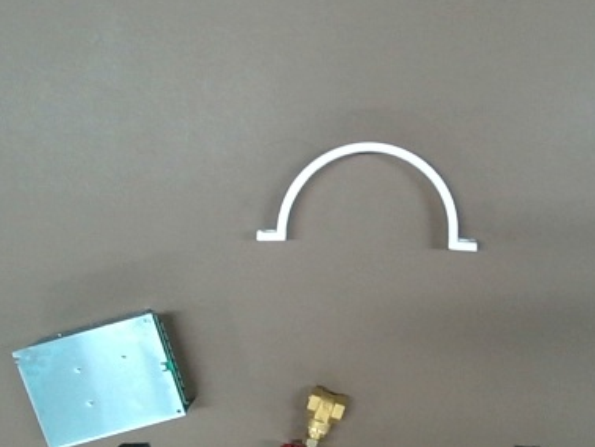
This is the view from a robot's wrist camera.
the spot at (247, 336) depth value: 23.1 inches
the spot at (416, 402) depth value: 22.8 inches
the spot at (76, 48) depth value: 22.5 inches
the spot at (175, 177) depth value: 22.7 inches
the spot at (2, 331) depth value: 23.8 inches
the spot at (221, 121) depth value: 22.3 inches
